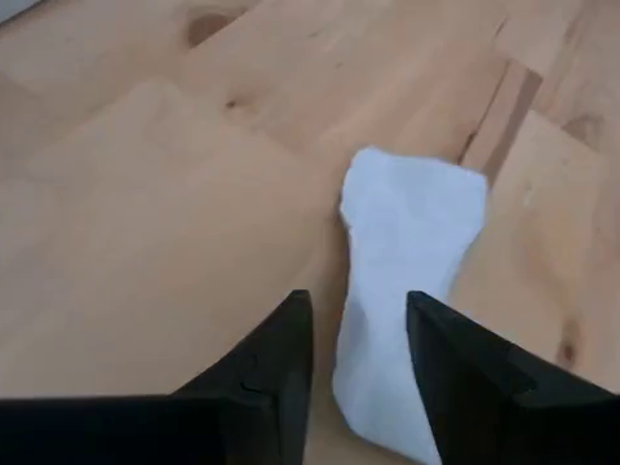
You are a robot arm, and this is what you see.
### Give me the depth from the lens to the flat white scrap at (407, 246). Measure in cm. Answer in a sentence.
The camera sees the flat white scrap at (407, 246) at a depth of 14.1 cm.

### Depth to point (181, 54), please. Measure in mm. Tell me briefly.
In camera coordinates, point (181, 54) has a depth of 163 mm.

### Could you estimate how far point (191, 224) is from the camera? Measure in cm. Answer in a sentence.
The estimated depth of point (191, 224) from the camera is 13.1 cm.

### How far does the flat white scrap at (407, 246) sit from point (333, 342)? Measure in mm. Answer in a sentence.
The real-world distance between point (333, 342) and the flat white scrap at (407, 246) is approximately 42 mm.

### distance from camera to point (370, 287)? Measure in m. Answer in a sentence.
From the viewpoint of this photo, point (370, 287) is 0.130 m away.

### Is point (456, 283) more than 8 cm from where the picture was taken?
Yes

